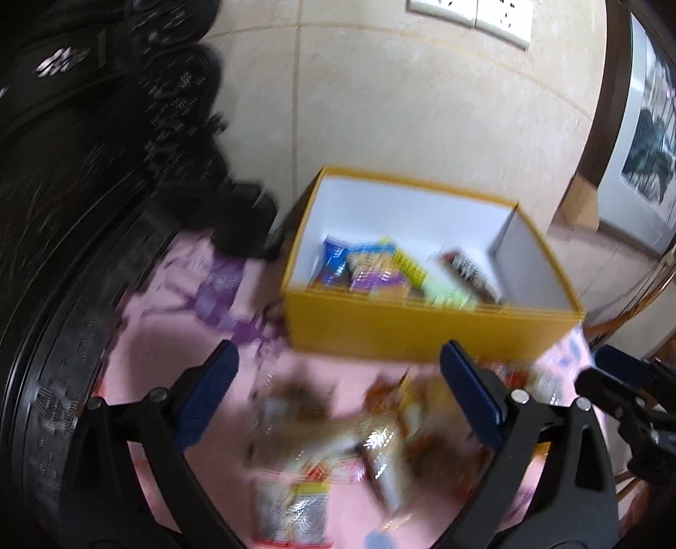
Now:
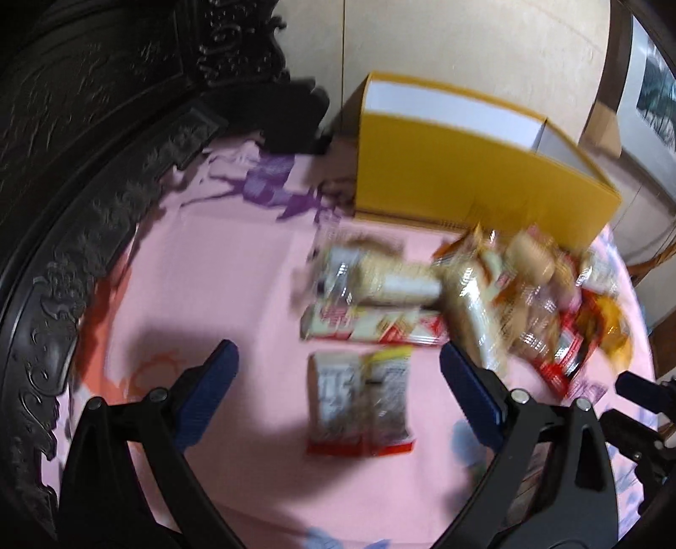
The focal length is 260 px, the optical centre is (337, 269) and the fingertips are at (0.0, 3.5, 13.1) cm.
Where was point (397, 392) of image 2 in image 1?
[317, 515]
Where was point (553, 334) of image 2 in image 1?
[470, 468]
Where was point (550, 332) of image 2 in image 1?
[466, 467]
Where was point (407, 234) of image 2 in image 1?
[343, 372]
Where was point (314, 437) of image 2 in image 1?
[255, 536]
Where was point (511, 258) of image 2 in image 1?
[432, 413]
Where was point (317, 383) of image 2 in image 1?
[255, 504]
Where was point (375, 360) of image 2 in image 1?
[300, 491]
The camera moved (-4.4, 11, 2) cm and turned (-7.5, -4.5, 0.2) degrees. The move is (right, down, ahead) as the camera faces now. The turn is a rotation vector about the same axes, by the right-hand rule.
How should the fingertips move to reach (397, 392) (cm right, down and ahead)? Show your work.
Same point in image 1: (317, 515)
Lens distortion: too large to triangulate
Depth by eye ≈ 15.3 cm
Right of the camera ≈ 4.0 cm
Down from the camera ≈ 8.1 cm
From the fingertips = (right, down, depth) - fingertips = (4.0, 8.1, 15.3) - (0.0, 3.5, 13.1) = (4.0, 4.6, 2.2) cm
Between the fingers? no
